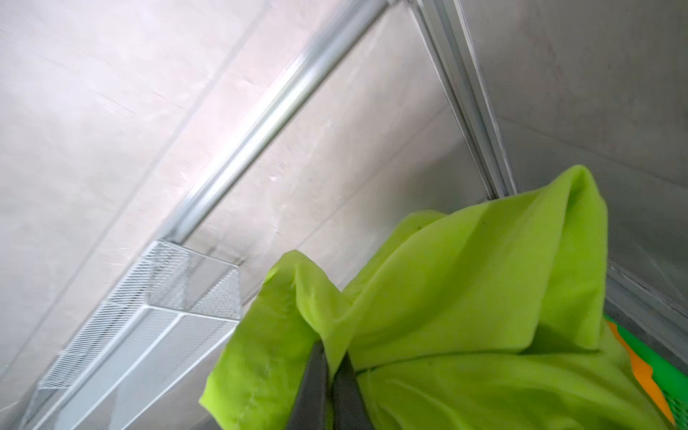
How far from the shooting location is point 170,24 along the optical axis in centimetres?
23.8

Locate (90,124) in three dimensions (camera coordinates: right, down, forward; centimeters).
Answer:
(-26.5, -9.4, 26.7)

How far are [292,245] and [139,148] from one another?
0.849 ft

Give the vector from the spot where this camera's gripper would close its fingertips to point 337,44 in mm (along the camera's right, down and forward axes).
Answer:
(9, -231, 179)

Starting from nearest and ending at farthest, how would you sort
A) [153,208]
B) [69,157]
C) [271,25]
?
[271,25], [69,157], [153,208]

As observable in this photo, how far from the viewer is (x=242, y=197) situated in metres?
0.369

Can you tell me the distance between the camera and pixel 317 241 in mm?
462

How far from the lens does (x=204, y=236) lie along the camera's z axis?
390 millimetres

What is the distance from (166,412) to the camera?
69.4cm

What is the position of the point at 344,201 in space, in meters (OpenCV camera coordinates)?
(0.025, -0.021, 0.425)

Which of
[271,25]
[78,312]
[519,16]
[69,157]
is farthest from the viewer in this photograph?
[78,312]

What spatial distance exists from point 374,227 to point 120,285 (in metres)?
0.426

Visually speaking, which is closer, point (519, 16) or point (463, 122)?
point (519, 16)

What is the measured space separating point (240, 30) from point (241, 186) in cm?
17.9

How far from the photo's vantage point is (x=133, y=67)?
9.83 inches

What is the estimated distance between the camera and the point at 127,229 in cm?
34.7

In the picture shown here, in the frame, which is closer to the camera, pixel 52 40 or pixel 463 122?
pixel 52 40

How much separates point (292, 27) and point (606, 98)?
0.976ft

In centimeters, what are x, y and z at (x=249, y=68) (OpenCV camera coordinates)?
(-9.2, -15.6, 27.5)

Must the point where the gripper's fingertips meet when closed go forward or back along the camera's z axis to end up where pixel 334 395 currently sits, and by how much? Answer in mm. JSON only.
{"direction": "back", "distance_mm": 24}

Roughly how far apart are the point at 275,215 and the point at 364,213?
163 mm

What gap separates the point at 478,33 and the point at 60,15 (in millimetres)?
412

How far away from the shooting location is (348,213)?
441mm

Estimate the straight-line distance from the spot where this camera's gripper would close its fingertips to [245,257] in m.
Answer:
0.380

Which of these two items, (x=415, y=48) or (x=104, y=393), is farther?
(x=104, y=393)

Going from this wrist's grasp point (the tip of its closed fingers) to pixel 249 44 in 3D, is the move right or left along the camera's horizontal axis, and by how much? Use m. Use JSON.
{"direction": "left", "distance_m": 0.087}

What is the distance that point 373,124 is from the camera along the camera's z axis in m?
0.357
